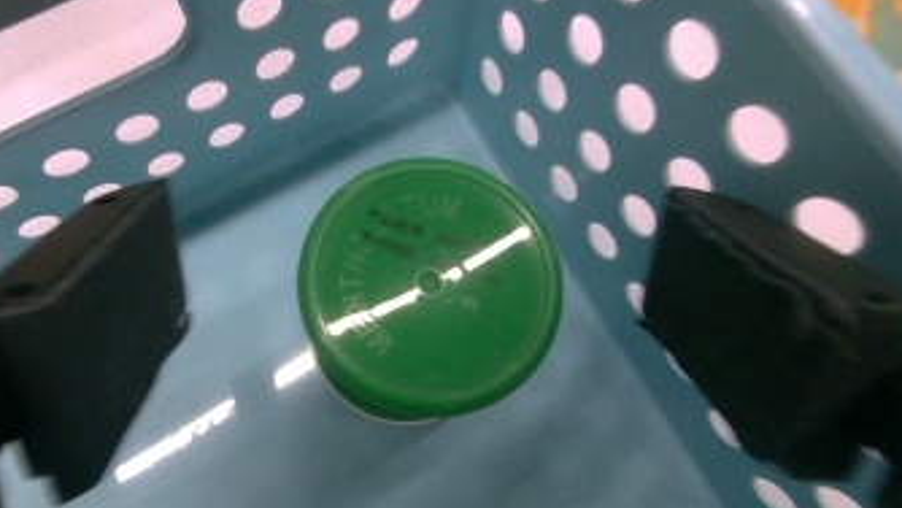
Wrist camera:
**Question:** To slide the blue perforated basket at (x=625, y=71) toward the centre of the photo, which side of it should I push, left or right?
**Answer:** right

**Question:** To slide the blue perforated basket at (x=625, y=71) away from the centre of the photo, which side of it should you push on, left or right?
**Answer:** left

